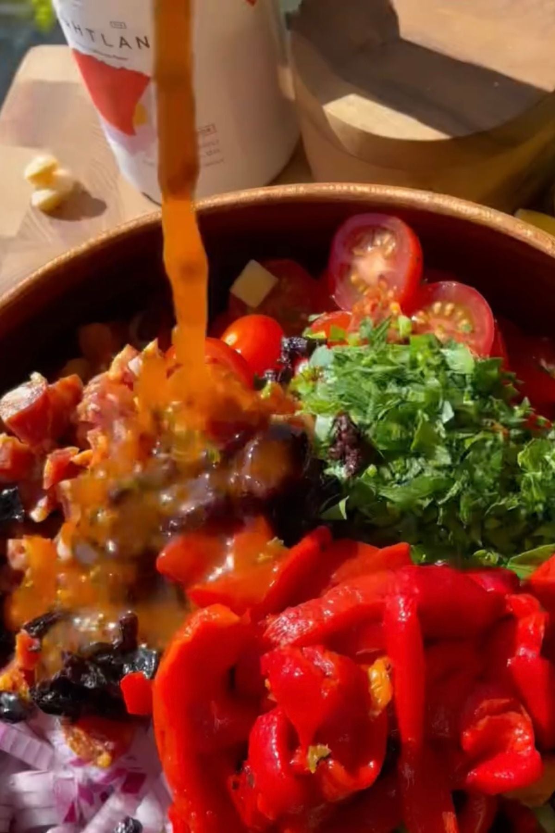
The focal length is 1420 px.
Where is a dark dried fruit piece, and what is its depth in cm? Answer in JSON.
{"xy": [348, 445], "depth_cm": 34.2}
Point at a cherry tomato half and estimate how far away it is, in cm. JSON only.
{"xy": [374, 263], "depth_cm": 38.5}
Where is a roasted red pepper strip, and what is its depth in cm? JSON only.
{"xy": [329, 717], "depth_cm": 29.0}
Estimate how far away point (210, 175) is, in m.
0.432
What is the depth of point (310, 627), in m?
0.302
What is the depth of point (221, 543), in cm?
33.1
